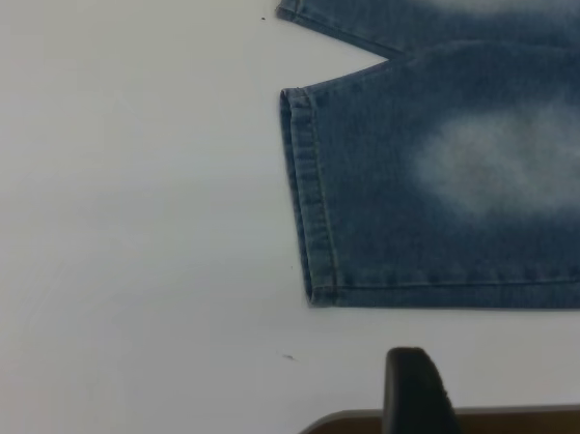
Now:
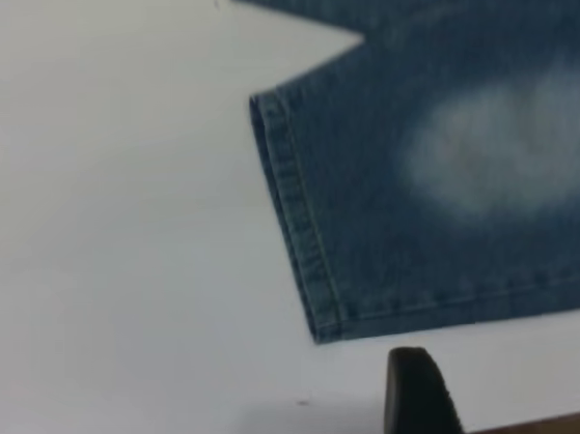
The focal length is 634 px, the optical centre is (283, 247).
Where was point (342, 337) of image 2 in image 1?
[337, 302]
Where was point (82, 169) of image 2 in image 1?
[119, 130]
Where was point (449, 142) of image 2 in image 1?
[456, 150]
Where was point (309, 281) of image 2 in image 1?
[312, 248]
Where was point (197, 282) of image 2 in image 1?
[206, 237]
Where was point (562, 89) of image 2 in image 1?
[561, 122]
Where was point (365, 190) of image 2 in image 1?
[375, 178]
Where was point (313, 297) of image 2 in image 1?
[314, 264]
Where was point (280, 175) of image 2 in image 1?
[299, 157]
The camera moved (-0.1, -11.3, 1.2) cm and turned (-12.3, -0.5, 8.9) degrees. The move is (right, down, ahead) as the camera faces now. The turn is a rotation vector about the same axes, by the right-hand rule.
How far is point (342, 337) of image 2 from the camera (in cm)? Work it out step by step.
In image 1: (337, 302)
Lens distortion: small
Without the rotation = (337, 302) rotated by (12.3, 0.5, -8.9) degrees = (340, 156)
Parallax in y = 156 - 337 = -181 px
Pixels from centre = 156 - 247 = -91 px
Depth = (focal length × move down - pixels from centre × move ahead) / parallax = (634 × (-11.3) - (-91) × 1.2) / (-181) = (-7164.2 - (-109.2)) / (-181) = -7055 / (-181) = 39.0 cm
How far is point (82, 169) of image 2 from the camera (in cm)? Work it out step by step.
In image 1: (119, 130)
Lens distortion: small
Without the rotation = (119, 130) rotated by (12.3, 0.5, -8.9) degrees = (87, 11)
Parallax in y = 11 - 169 = -158 px
Pixels from centre = 11 - 247 = -236 px
Depth = (focal length × move down - pixels from centre × move ahead) / parallax = (634 × (-11.3) - (-236) × 1.2) / (-158) = (-7164.2 - (-283.2)) / (-158) = -6881 / (-158) = 43.6 cm
